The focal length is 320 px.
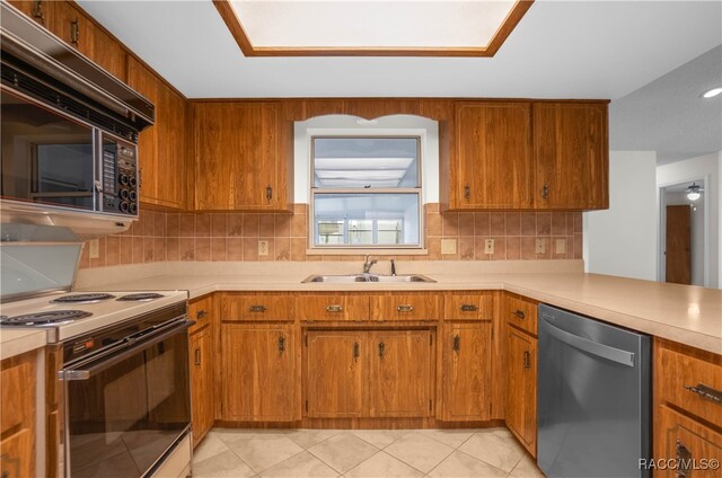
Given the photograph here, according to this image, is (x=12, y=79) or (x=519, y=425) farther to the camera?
(x=519, y=425)

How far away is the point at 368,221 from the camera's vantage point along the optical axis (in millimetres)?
2705

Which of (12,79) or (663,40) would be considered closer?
(12,79)

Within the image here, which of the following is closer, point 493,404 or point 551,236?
point 493,404

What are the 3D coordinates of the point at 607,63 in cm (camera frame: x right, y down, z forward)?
(138, -98, 181)

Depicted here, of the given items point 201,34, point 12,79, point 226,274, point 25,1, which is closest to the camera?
point 12,79

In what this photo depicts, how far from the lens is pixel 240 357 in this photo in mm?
1952

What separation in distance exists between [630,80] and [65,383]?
10.0 ft

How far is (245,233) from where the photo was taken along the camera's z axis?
8.23 feet

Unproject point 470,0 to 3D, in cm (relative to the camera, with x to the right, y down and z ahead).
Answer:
(51, -110, 150)

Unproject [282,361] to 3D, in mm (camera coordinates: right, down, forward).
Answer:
(-472, 737, 1953)

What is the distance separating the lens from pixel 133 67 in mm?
1698

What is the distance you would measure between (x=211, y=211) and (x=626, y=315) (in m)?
2.32

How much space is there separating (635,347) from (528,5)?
1371mm

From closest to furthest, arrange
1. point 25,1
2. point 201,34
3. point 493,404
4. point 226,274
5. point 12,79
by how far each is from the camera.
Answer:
point 12,79 < point 25,1 < point 201,34 < point 493,404 < point 226,274

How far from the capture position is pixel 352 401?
1967 millimetres

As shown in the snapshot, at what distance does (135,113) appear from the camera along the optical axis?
1456mm

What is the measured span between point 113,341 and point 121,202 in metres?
0.63

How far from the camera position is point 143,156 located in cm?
179

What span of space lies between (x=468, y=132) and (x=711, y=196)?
523 cm

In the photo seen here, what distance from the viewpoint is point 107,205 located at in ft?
4.40

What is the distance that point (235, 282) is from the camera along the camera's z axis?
6.62ft

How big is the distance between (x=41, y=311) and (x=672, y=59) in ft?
10.3
